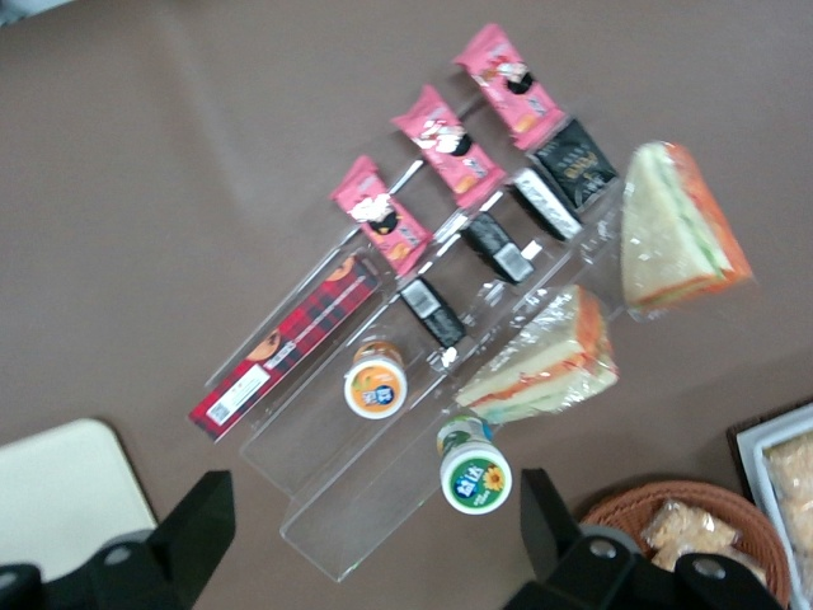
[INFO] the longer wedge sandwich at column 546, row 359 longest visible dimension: 131mm
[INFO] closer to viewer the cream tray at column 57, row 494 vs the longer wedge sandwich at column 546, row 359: The longer wedge sandwich
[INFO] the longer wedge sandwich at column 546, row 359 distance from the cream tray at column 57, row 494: 640mm
